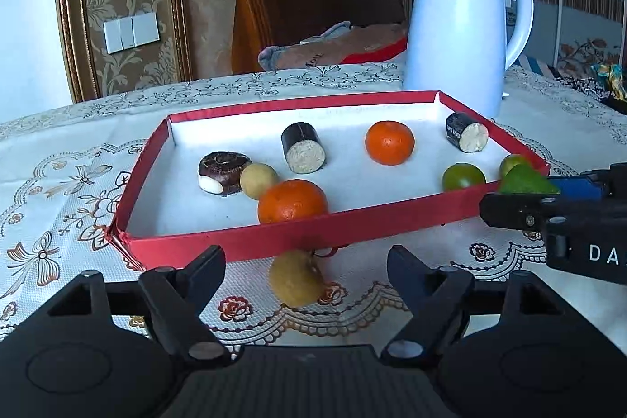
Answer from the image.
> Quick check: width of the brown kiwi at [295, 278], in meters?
Around 0.027 meters.
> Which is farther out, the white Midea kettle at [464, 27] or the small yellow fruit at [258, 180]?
The white Midea kettle.
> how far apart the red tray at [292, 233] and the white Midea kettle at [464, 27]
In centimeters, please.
Around 34.5 centimeters.
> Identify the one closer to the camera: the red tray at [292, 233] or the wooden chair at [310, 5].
The red tray.
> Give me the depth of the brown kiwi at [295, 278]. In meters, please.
Around 0.165 meters.
